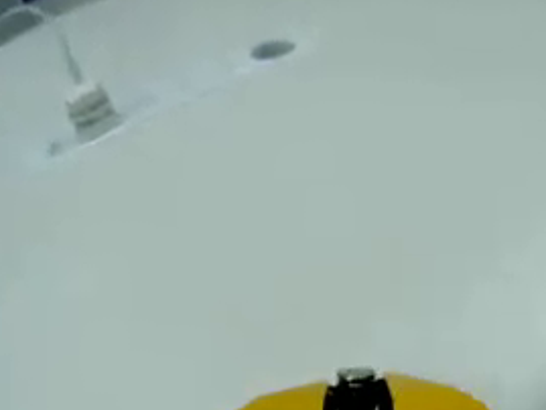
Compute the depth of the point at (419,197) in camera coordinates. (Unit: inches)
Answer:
Looks like 8.5in.
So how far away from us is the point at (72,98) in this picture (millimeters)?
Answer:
Maybe 300mm.
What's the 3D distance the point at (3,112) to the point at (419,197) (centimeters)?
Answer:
Best guess: 45.9cm.
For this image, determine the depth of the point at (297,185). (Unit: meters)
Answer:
That's 0.242m.
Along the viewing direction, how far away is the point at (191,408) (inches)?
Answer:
Looks like 6.3in.
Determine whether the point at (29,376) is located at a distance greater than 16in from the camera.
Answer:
no
